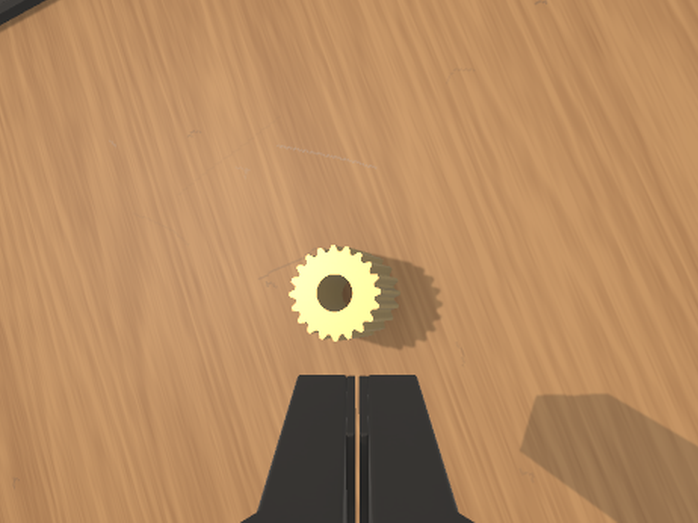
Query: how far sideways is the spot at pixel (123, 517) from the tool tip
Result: 7.5 centimetres to the left
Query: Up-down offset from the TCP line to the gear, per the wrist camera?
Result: 0.2 centimetres up
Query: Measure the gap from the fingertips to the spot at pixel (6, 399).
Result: about 16.1 centimetres
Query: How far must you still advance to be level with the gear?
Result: about 6.4 centimetres
